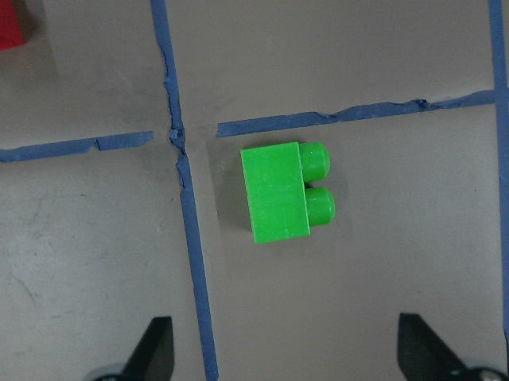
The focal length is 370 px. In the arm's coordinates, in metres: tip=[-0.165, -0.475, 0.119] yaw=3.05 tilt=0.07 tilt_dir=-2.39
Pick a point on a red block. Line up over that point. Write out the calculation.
Red block: at (11, 37)
Spot straight below the gripper: (265, 258)
Offset right in the image: about -0.162 m
Offset up in the image: about 0.157 m
Image right, in the arm's axes = (cos(yaw), sin(yaw)) = (cos(3.05), sin(3.05)) = (-0.996, 0.091)
Image up, in the arm's axes = (-sin(yaw), cos(yaw)) = (-0.091, -0.996)
Move = offset right * image right + offset up * image up = -0.162 * (-0.996, 0.091) + 0.157 * (-0.091, -0.996) = (0.147, -0.171) m
Target = tip + move = (-0.165, -0.475) + (0.147, -0.171) = (-0.018, -0.646) m
Distance to move = sqrt(0.147^2 + (-0.171)^2) = 0.225 m
Lined up to begin with (within 0.02 m)? 0.225 >= 0.02, so no
